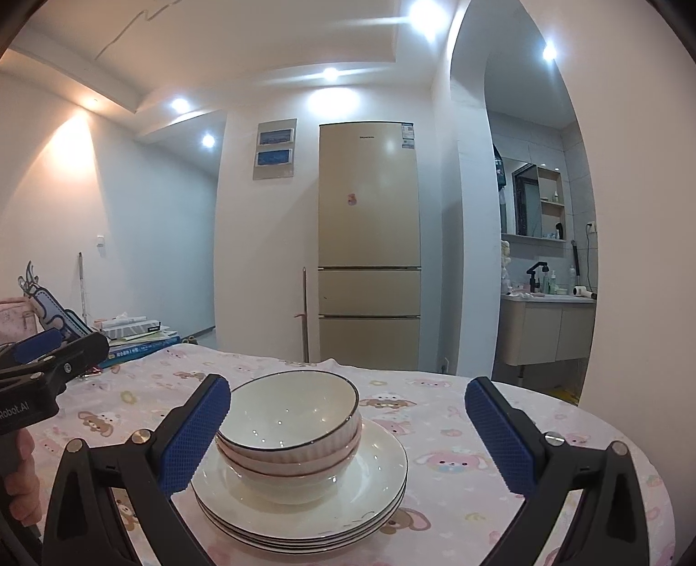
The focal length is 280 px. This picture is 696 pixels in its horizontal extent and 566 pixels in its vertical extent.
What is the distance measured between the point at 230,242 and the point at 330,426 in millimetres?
2012

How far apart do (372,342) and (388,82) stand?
1.977 meters

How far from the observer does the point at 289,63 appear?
1.573m

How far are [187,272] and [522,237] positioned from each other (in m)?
3.714

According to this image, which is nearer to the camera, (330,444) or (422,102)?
(330,444)

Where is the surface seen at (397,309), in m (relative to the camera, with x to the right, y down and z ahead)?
(0.249, 0.131, 1.395)

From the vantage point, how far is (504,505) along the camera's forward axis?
174 millimetres

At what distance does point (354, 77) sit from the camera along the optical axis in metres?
1.775

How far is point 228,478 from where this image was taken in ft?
0.661

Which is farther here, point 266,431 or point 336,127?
point 336,127

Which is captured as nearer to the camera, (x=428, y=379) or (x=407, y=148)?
(x=428, y=379)

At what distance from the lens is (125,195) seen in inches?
82.37

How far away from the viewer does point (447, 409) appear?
1.304ft

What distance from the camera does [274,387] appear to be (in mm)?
241

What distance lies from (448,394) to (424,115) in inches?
82.08

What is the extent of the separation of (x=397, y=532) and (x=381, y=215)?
1.344m

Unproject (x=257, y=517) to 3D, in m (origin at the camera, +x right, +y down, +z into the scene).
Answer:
(-0.074, 0.190, 0.160)

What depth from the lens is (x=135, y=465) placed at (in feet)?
0.145

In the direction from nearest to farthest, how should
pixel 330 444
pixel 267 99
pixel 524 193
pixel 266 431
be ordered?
pixel 330 444, pixel 266 431, pixel 524 193, pixel 267 99

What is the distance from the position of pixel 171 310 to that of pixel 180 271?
51.3cm

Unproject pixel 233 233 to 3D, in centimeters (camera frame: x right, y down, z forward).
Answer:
(-85.9, -38.2, 196.3)

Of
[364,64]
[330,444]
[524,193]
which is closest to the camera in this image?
[330,444]

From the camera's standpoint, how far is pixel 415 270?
4.531ft
